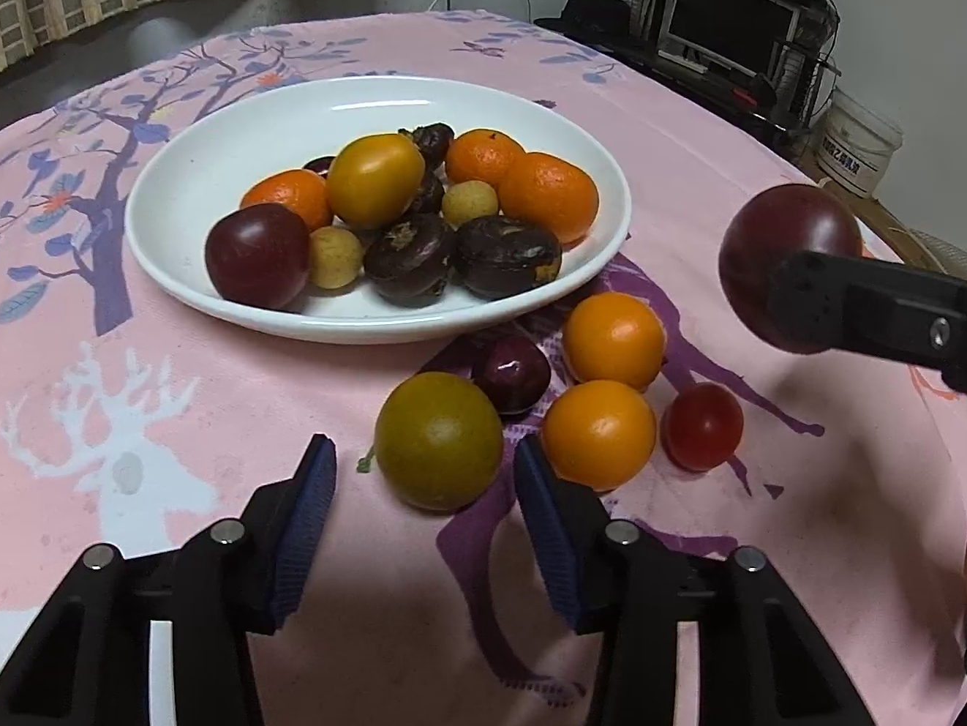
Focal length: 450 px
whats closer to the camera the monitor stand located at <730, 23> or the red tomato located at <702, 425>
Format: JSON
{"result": "red tomato"}
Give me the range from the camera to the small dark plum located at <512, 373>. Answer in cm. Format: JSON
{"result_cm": 13.6}
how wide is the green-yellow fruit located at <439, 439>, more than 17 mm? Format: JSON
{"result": true}
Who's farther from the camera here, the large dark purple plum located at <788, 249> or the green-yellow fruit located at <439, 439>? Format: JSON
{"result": "green-yellow fruit"}
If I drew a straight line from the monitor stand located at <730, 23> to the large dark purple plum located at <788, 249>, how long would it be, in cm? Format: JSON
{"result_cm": 152.7}
